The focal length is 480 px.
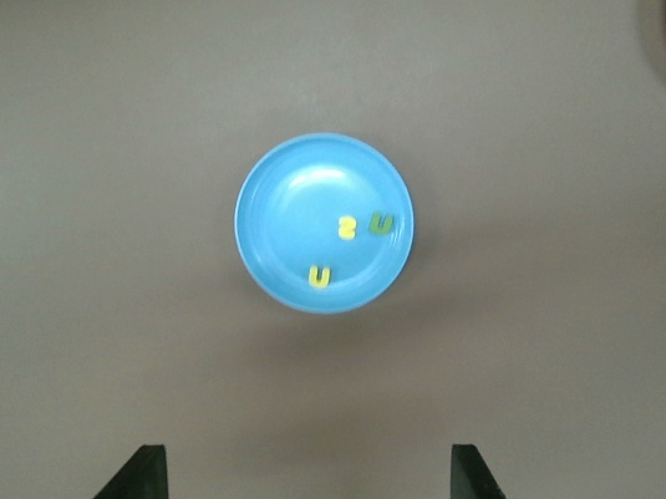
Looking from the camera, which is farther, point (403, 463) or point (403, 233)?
point (403, 463)

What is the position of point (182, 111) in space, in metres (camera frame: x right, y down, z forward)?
(-0.165, -0.151, 0.538)

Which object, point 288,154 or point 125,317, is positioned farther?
point 125,317

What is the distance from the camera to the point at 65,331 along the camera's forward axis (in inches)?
23.07

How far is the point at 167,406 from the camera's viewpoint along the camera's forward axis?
60.1cm

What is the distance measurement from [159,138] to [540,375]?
529 millimetres

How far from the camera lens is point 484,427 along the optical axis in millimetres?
596

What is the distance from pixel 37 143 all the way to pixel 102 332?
0.229 m

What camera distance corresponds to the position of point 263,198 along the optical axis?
0.545 metres

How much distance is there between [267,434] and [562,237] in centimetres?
43.3

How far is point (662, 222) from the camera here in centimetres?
54.8

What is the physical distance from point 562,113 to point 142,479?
21.48 inches

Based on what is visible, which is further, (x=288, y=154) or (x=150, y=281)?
(x=150, y=281)

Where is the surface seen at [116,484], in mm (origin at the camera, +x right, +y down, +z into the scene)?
(-56, 61, 122)

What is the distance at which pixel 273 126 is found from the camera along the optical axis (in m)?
0.539

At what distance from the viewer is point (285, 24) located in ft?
1.707

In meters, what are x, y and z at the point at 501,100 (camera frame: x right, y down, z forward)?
(0.183, -0.162, 0.528)

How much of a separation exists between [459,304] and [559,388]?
0.171 metres

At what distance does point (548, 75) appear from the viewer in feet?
1.716

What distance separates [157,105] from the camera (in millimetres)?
538

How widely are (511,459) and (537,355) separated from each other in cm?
14.6
